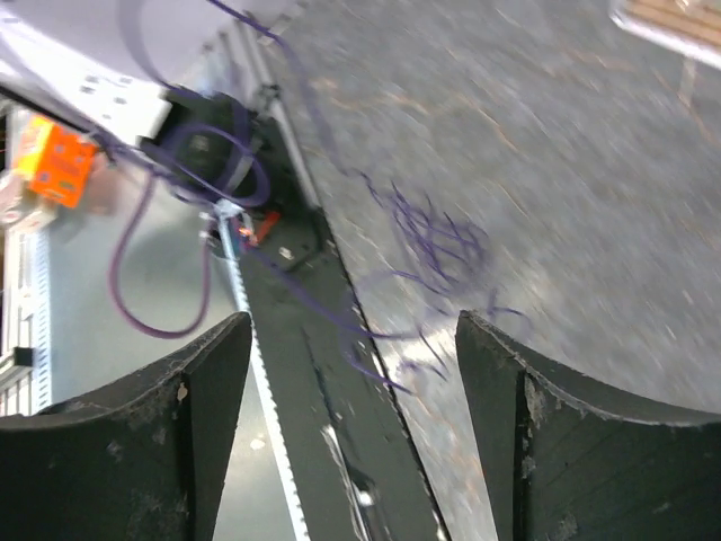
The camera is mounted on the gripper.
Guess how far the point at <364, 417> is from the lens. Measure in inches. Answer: 14.6 inches.
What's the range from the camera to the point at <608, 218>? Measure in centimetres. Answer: 32.2 centimetres.
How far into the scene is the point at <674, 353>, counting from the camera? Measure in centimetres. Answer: 28.1 centimetres.
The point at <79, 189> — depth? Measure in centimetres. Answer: 69.2 centimetres.
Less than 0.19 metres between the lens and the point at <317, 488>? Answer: No.
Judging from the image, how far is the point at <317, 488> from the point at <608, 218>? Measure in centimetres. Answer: 31.7 centimetres.
